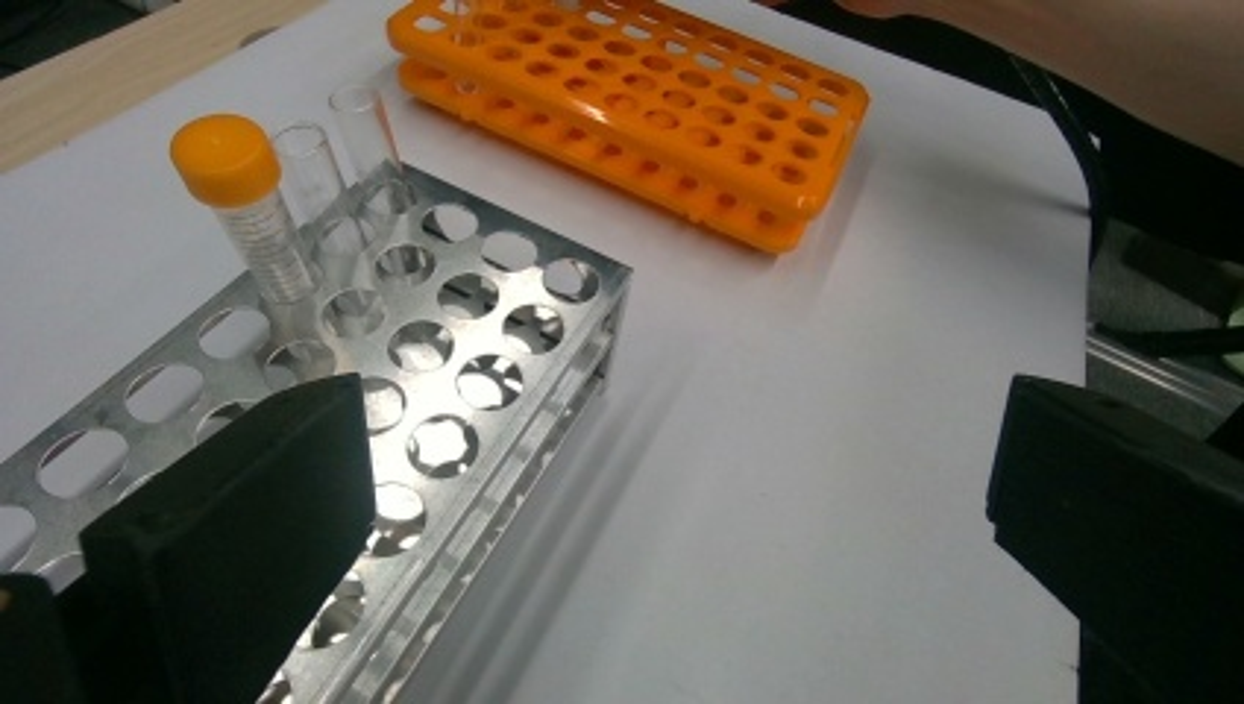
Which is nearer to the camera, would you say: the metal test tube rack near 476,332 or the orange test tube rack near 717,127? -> The metal test tube rack.
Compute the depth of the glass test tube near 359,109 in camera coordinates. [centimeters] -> 18.7 cm.
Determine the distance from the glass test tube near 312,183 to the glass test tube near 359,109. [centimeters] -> 2.7 cm.
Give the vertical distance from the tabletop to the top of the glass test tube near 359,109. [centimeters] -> 11.1 cm.
